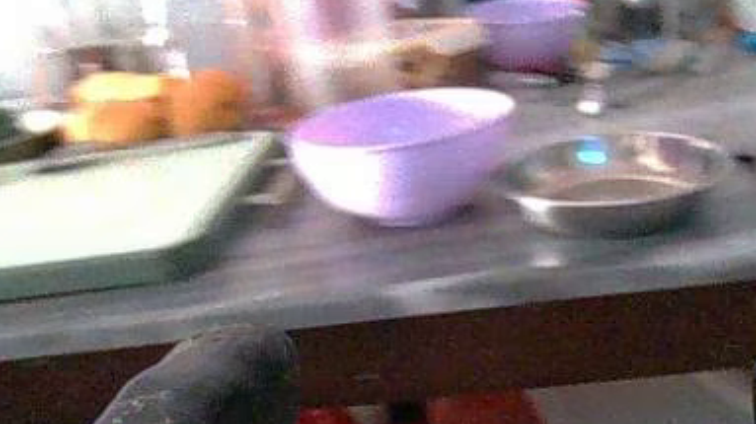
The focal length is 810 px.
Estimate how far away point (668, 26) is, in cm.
90.1
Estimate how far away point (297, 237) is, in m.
0.517
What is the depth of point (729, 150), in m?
0.559
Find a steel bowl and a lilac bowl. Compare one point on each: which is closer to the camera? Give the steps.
Steel bowl: pixel (624, 184), depth ≈ 50.4 cm
Lilac bowl: pixel (405, 156), depth ≈ 45.2 cm
Comparison: 45.2 < 50.4
Answer: lilac bowl
